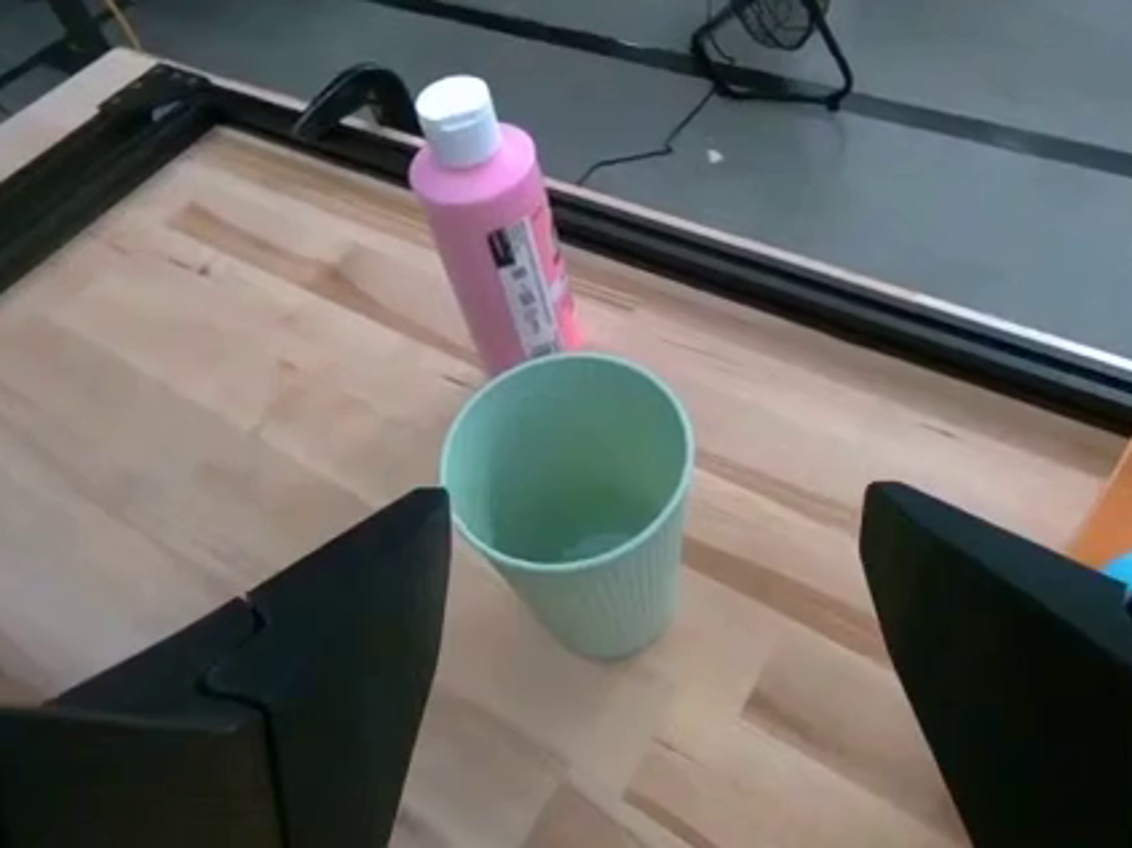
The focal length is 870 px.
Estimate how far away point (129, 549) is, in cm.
40.7
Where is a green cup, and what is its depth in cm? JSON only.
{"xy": [568, 434], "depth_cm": 32.4}
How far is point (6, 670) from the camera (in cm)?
37.6
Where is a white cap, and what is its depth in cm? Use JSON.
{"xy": [456, 111], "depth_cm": 30.8}
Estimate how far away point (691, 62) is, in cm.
208.1
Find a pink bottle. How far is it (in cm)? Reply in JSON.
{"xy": [475, 169], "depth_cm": 32.1}
